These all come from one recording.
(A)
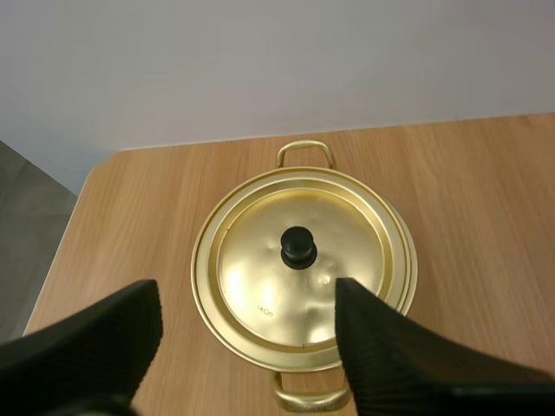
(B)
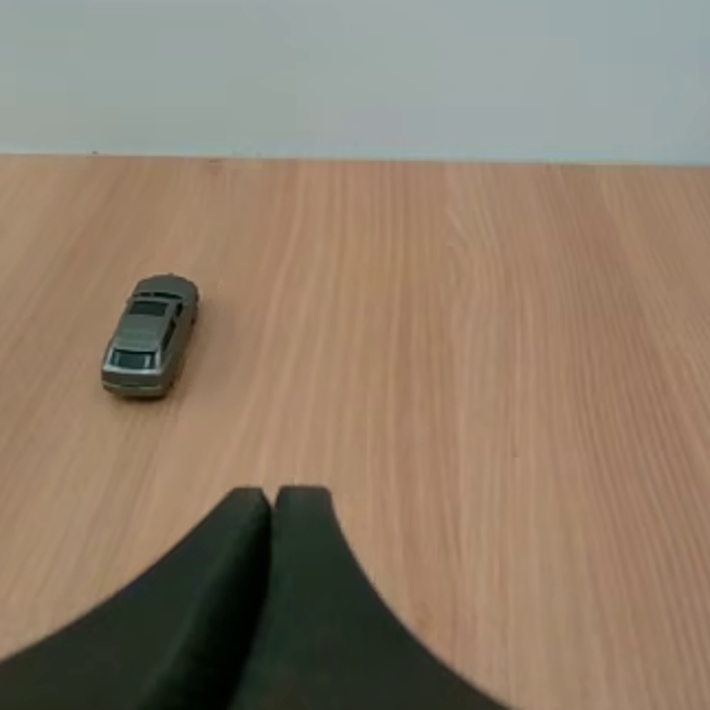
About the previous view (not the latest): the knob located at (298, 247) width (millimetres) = 25
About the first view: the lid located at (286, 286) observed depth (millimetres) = 249
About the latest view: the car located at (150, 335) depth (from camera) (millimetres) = 321
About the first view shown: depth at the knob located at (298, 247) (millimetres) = 243
